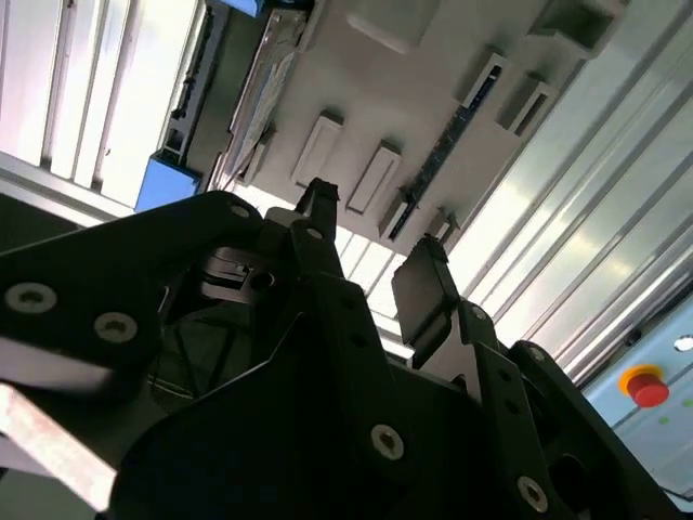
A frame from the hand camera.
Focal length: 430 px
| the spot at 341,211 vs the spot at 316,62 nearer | spot at 316,62 |
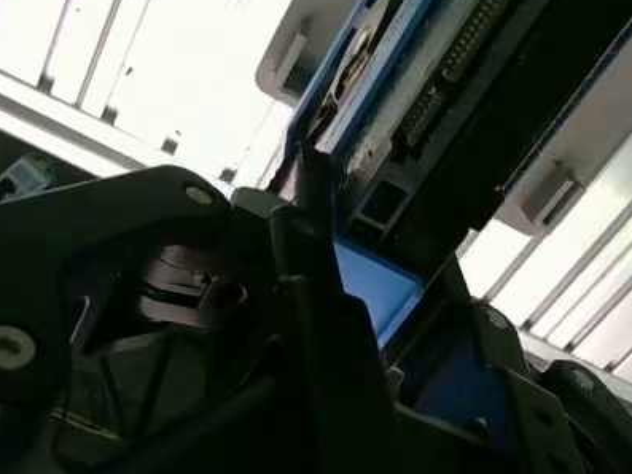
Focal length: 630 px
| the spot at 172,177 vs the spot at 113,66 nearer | spot at 172,177 |
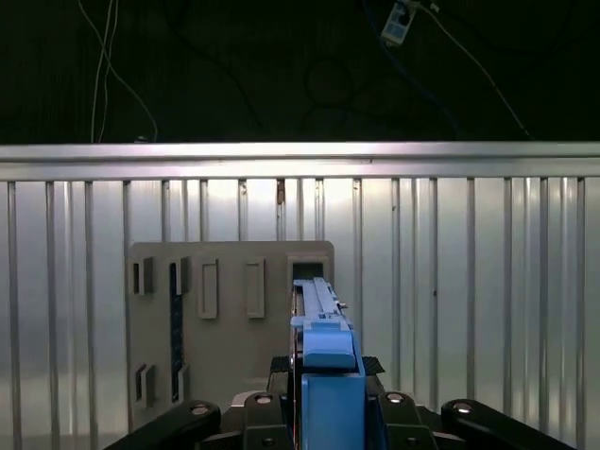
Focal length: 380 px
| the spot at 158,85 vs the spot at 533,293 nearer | spot at 533,293 |
